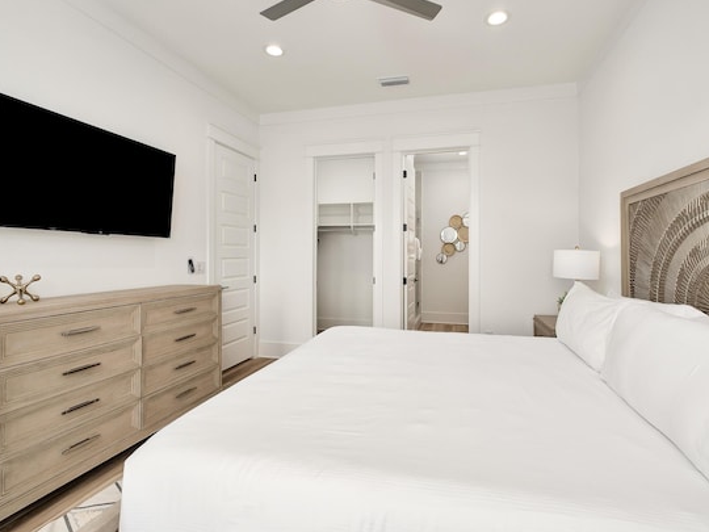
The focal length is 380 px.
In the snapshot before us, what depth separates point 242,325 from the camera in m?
4.19

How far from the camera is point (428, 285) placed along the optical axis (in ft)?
20.9

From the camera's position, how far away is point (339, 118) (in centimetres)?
421

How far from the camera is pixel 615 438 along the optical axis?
1054 millimetres

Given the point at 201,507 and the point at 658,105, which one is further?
the point at 658,105

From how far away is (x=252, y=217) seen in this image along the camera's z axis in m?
4.36

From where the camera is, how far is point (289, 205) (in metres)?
4.39

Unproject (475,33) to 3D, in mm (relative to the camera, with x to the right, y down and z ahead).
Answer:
(902, -1721, 2773)

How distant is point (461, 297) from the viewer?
620cm

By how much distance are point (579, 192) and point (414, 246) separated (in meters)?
2.05

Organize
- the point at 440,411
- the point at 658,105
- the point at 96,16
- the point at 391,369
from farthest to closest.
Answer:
the point at 96,16 → the point at 658,105 → the point at 391,369 → the point at 440,411

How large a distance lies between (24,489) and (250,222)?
9.85 ft

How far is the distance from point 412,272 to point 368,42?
9.11 feet

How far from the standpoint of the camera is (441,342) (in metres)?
2.24

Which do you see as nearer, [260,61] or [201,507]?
[201,507]

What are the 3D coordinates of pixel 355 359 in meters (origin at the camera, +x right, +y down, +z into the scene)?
(0.00, 0.47, 1.89)

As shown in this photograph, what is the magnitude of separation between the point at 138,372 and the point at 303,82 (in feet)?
9.32

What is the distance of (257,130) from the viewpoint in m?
4.44

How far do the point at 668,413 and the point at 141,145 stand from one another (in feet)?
10.6

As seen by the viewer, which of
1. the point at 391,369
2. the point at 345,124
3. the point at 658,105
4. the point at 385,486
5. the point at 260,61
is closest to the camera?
the point at 385,486

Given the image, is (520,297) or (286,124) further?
(286,124)

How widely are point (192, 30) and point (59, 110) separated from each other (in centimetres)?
111

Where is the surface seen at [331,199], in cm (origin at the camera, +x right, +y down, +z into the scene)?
(-32, -96, 541)
